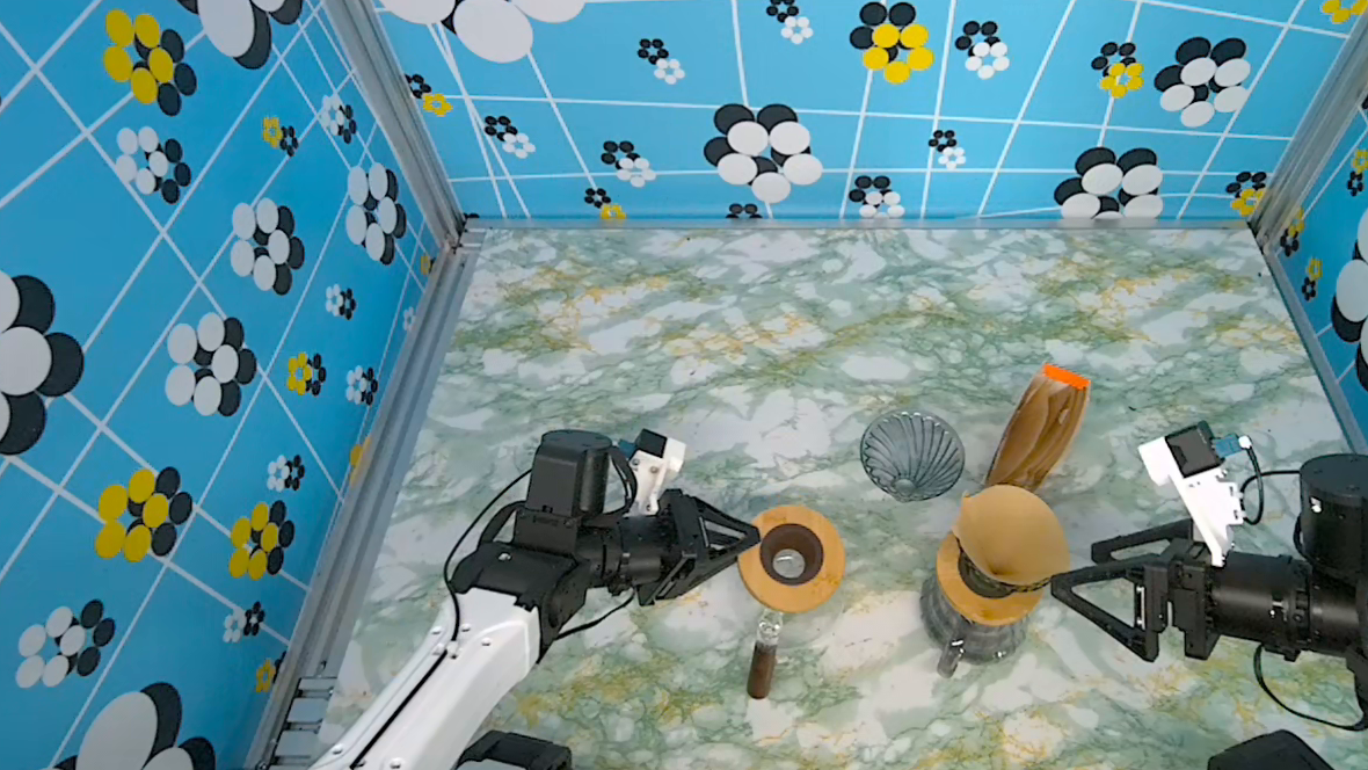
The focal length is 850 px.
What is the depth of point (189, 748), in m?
0.76
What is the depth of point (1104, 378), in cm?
106.1
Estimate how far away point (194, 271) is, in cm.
76.3
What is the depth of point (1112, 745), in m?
0.80
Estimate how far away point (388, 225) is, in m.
1.12
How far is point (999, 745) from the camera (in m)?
0.80
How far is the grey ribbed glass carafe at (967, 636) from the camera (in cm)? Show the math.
Edges: (919, 620), (1015, 652)
Physical span ≈ 9.4 cm
Span in pixels = √((1015 - 919)² + (652 - 620)²) = 101 px
Depth = focal length · physical span / span in pixels = 850 · 9.4 / 101 = 79.1 cm
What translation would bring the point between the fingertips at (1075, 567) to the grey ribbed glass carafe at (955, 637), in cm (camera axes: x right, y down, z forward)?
-6.5, 11.1, 14.8
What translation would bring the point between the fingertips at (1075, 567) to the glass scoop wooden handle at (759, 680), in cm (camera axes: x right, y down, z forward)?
-24.7, 15.1, 14.8
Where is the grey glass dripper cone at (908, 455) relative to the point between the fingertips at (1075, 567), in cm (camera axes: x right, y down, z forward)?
-9.0, -3.0, 30.5
